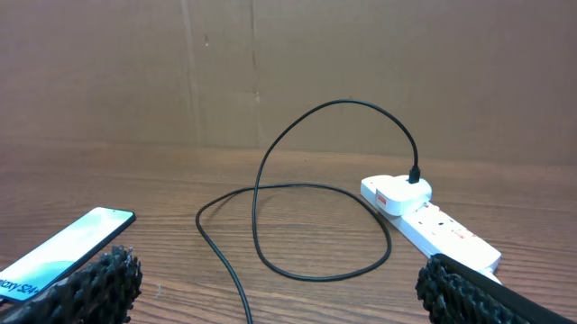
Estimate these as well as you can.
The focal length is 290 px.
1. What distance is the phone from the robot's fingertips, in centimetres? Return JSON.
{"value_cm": 38.6}
